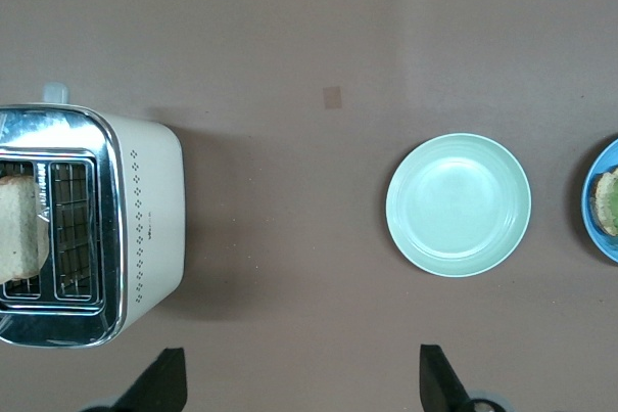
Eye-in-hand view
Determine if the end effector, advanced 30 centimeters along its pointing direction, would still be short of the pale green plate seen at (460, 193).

Yes

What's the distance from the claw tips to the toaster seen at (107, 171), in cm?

Approximately 31.5 centimeters

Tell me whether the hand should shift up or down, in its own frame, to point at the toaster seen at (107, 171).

Up

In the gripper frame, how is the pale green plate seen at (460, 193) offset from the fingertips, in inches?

Right by 7.6 inches / up by 1.8 inches / forward by 15.6 inches

